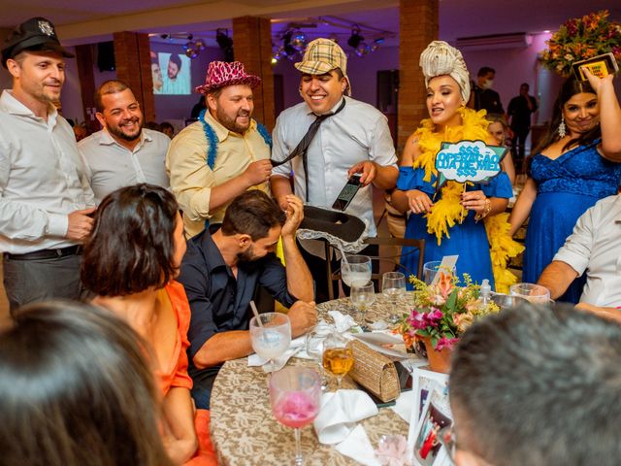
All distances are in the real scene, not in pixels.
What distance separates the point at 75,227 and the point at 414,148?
174 cm

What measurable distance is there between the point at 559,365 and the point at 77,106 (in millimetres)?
14006

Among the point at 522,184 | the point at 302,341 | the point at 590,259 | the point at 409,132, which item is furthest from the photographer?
the point at 409,132

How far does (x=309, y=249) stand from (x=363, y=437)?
5.20 feet

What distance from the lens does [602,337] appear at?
20.6 inches

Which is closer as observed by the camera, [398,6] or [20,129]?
[20,129]

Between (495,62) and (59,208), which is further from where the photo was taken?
(495,62)

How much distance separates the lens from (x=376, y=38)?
42.1 ft

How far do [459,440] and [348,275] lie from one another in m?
1.26

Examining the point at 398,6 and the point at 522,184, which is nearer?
the point at 522,184

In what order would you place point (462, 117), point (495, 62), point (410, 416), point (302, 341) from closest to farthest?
point (410, 416)
point (302, 341)
point (462, 117)
point (495, 62)

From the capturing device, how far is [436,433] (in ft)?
3.41

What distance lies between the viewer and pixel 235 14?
7699 mm

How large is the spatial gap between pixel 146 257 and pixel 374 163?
4.92ft

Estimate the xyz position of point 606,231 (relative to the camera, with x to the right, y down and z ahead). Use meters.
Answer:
(1.24, -0.01, 2.01)

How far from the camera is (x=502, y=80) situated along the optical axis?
14.1 m

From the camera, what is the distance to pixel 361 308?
5.77 ft

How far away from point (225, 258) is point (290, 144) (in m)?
1.06

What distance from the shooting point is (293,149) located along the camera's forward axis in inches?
109

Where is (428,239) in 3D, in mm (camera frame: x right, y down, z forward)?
(610, 33, 2480)

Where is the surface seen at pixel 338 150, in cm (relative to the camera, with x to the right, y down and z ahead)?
(15, -46, 269)

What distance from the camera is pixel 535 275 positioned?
260cm

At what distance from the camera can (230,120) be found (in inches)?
101
